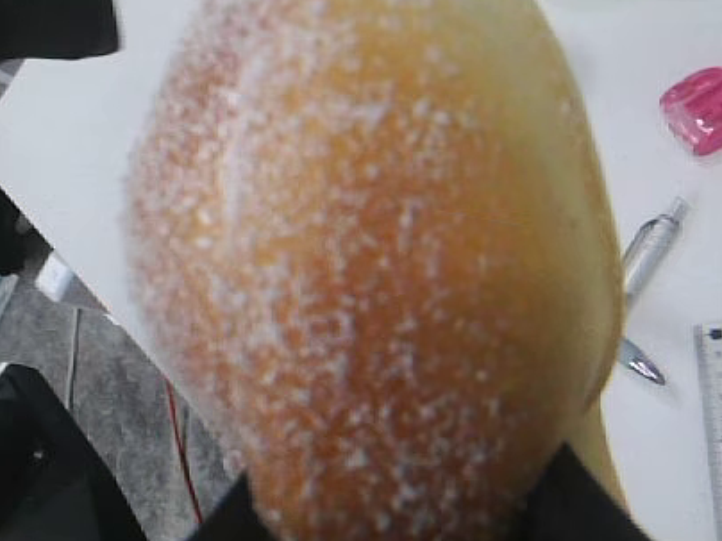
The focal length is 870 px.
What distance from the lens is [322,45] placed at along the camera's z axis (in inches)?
3.50

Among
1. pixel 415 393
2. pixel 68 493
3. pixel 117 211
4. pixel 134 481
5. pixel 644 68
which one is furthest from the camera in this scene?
pixel 134 481

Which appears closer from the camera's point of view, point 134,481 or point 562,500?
point 562,500

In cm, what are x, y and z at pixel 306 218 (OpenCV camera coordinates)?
(-0.5, -0.5, 8.4)

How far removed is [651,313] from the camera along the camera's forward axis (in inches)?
16.91

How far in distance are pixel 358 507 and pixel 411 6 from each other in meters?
0.051

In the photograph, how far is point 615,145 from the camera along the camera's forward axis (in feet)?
1.510

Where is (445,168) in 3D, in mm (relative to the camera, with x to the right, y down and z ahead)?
(8, -10, 86)

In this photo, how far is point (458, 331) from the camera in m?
0.085

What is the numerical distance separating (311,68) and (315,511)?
0.143ft

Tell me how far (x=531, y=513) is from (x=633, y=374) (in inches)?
14.02

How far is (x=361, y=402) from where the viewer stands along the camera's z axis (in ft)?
0.274

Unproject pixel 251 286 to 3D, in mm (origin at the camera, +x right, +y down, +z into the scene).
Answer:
(-11, 2, 86)

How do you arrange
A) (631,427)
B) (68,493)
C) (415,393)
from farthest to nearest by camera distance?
(68,493) > (631,427) > (415,393)

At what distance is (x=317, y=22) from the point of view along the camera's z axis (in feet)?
0.295

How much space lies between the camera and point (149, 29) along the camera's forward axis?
26.73 inches

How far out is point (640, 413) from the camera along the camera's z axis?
0.421 metres

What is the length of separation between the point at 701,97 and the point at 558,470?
1.223 ft

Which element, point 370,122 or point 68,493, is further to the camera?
point 68,493

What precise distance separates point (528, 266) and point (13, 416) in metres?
0.569

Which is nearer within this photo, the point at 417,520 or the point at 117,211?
the point at 417,520

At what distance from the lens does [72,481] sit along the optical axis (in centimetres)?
57.7
